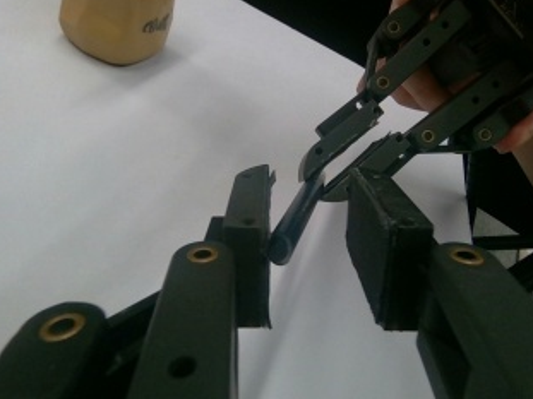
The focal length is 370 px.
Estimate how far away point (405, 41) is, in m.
0.148
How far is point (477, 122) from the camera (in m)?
0.144
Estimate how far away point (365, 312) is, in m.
0.220
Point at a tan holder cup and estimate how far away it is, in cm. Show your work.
Position in the image: (113, 17)
Opposite edges: (62, 26), (168, 26)
Size in the image = 168 - 62 = 106 px
True size ≈ 7.5 cm
Distance from the camera = focal length · true size / size in the image = 370 · 7.5 / 106 = 26.2 cm
